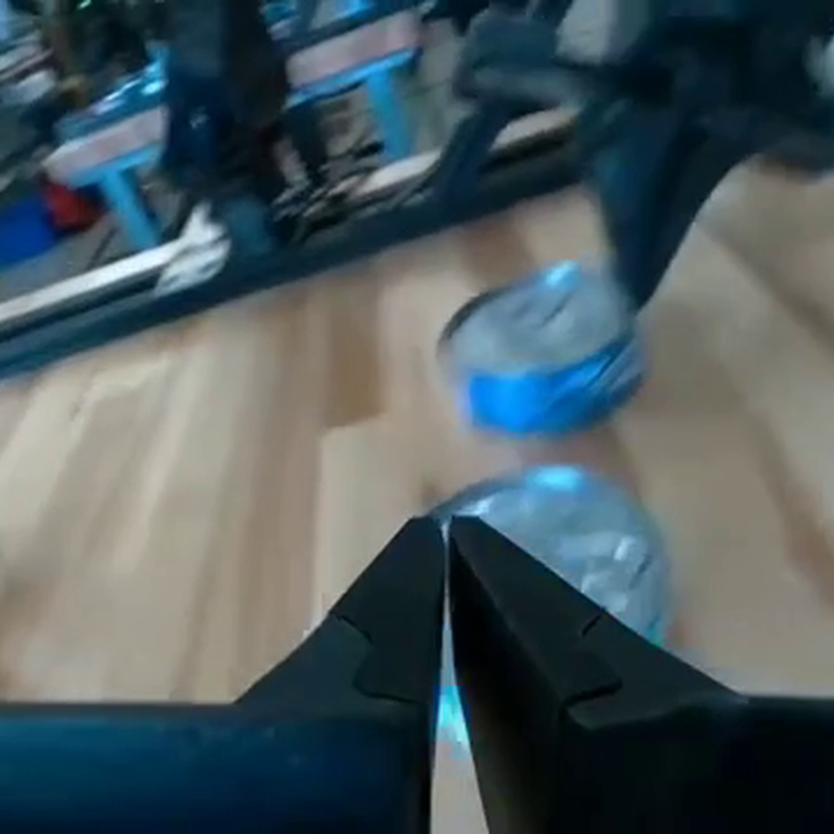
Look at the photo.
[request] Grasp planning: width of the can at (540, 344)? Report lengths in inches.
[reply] 3.1 inches
